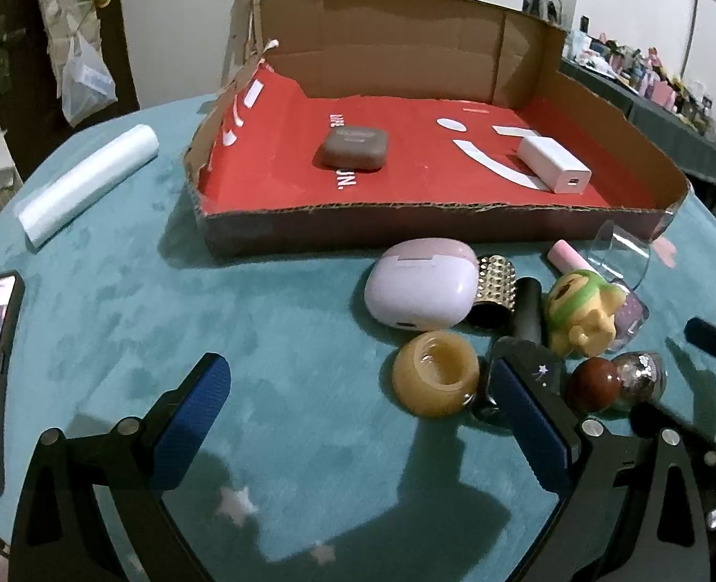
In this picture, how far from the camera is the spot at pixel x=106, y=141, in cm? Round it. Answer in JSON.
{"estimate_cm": 30}
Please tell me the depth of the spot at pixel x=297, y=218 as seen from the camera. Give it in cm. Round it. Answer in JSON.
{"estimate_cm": 15}
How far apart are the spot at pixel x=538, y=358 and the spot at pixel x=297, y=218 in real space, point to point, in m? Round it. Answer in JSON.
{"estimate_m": 0.13}
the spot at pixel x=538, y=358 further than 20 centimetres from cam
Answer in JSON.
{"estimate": false}
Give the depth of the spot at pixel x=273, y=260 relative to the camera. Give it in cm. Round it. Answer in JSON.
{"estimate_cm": 17}
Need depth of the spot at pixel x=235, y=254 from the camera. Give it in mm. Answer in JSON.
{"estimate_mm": 170}
